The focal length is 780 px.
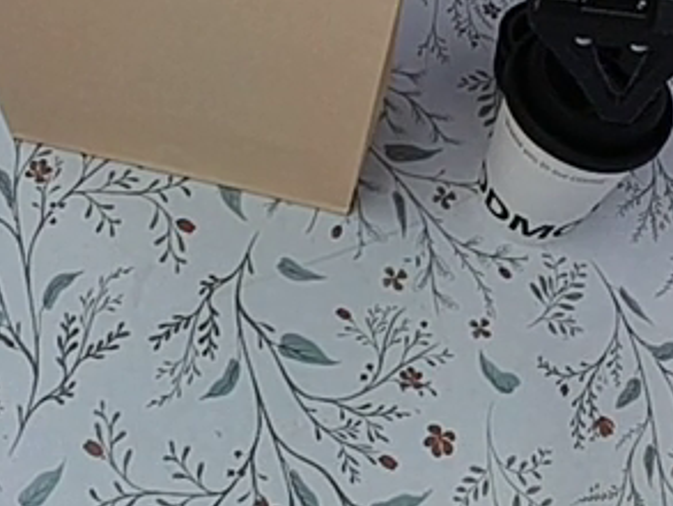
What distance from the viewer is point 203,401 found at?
0.387 meters

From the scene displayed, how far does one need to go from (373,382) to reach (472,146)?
0.167m

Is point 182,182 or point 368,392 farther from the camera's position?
point 182,182

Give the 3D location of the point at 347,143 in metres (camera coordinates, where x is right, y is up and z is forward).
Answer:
(0.006, 0.054, 0.382)

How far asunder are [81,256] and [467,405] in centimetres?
22.2

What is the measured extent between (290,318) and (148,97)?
13.6 cm

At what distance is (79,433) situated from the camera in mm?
371

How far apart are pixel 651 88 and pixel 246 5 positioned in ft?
0.554

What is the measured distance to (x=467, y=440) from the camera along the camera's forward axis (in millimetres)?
393

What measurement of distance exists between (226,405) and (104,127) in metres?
0.164

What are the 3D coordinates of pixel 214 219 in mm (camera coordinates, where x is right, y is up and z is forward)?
(-68, 18, 434)

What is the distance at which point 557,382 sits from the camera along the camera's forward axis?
0.413m

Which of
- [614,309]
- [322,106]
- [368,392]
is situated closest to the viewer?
[322,106]

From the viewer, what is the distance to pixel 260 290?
41.8 cm

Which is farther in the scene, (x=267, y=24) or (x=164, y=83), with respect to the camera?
(x=164, y=83)

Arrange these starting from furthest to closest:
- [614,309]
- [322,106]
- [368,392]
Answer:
1. [614,309]
2. [368,392]
3. [322,106]

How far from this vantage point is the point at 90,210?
1.402 ft

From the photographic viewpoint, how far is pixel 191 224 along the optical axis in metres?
0.431

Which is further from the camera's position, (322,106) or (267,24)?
(322,106)

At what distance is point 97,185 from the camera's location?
1.428ft

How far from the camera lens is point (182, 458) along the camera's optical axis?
0.373m

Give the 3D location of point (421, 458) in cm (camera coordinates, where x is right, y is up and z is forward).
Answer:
(4.2, -10.4, 38.7)

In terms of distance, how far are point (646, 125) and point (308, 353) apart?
8.04 inches
